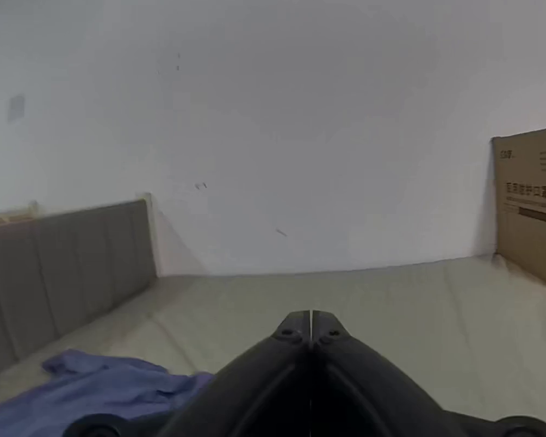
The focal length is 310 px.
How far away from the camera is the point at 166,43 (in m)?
1.249

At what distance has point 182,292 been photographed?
1.147 meters

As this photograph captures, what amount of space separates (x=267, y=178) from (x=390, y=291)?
0.648 metres

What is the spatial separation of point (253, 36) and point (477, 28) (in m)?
0.999

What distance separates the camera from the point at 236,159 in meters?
1.262

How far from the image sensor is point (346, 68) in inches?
43.91

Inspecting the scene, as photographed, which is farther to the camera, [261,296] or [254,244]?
[254,244]

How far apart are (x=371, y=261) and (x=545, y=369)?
0.847 m

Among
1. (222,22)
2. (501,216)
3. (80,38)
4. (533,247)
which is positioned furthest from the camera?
(80,38)

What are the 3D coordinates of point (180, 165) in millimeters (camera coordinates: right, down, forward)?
(-409, -224, 1314)

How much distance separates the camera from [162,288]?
1.196 meters

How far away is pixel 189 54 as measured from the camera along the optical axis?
1235 millimetres

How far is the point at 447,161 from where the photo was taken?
3.584ft

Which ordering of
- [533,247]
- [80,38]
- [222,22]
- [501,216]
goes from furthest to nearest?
[80,38]
[222,22]
[501,216]
[533,247]

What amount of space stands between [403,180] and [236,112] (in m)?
0.740

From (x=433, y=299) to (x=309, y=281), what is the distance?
0.470m

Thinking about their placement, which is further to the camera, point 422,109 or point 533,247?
point 422,109

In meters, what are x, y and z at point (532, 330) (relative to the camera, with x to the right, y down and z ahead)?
(0.581, 0.284, 0.517)

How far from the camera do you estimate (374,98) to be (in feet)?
3.650

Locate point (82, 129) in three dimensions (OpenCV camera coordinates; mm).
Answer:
(-1013, -429, 1391)

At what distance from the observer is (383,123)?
112.2cm

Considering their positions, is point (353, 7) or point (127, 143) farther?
point (127, 143)

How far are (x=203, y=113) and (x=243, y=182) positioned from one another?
350 millimetres
